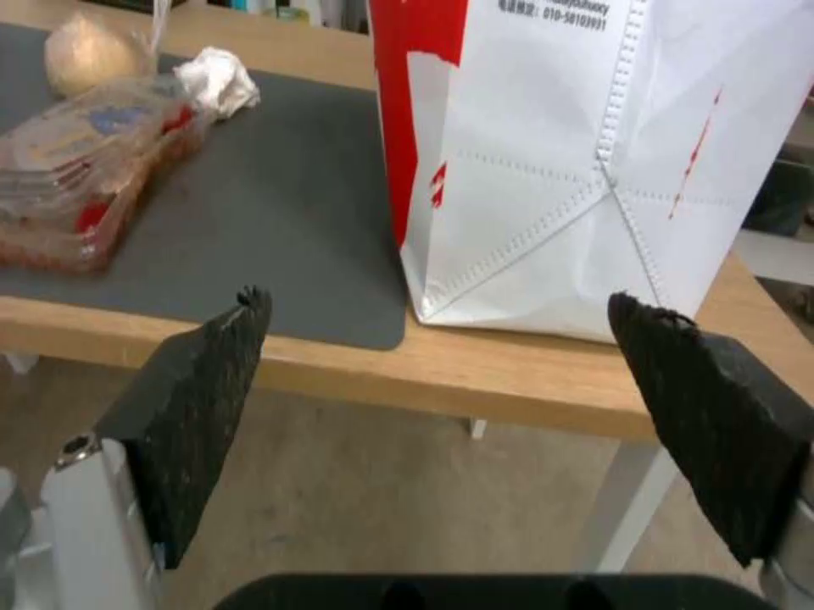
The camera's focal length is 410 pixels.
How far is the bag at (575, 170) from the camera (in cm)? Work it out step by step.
Actual size ≈ 23.5 cm
Opposite edges: (387, 170), (767, 170)
Apparent size = 767 − 387 = 380 px
Depth = focal length × actual size ÷ apparent size = 410 × 23.5 ÷ 380 = 25.4 cm
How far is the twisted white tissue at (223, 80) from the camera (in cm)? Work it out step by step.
Actual size ≈ 6.7 cm
Opposite edges: (195, 99), (244, 67)
Apparent size = √((244 − 195)² + (99 − 67)²) = 59 px
Depth = focal length × actual size ÷ apparent size = 410 × 6.7 ÷ 59 = 46.6 cm
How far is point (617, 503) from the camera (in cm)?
43.3
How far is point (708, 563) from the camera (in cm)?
101.2
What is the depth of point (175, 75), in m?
0.451
